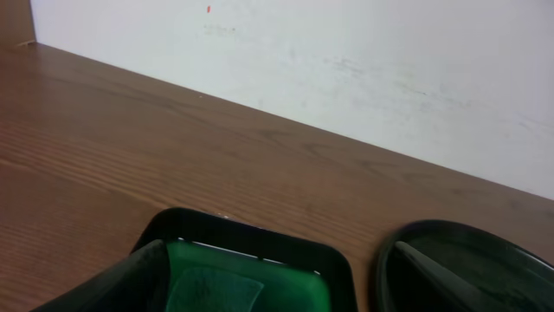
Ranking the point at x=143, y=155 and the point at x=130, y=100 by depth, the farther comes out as the point at x=130, y=100.
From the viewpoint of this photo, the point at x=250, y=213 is 34.5 cm away.
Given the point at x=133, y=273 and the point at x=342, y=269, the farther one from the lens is the point at x=342, y=269.
